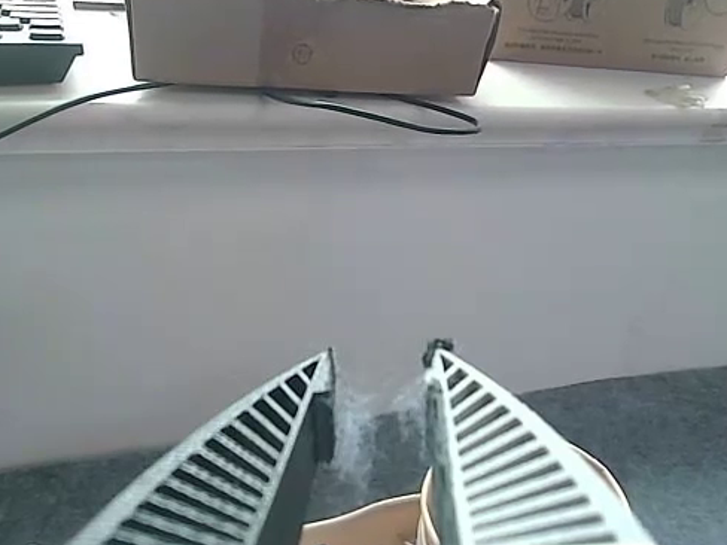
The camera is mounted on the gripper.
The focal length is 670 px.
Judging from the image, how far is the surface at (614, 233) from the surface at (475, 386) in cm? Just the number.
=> 42.3
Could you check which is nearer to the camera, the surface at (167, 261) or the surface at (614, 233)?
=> surface at (167, 261)
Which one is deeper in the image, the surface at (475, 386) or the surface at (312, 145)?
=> surface at (312, 145)
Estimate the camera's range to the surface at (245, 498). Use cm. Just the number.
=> 9.9
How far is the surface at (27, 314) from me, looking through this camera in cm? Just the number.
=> 40.8
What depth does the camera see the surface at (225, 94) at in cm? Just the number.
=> 34.9
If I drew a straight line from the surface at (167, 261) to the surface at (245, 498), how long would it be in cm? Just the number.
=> 33.3
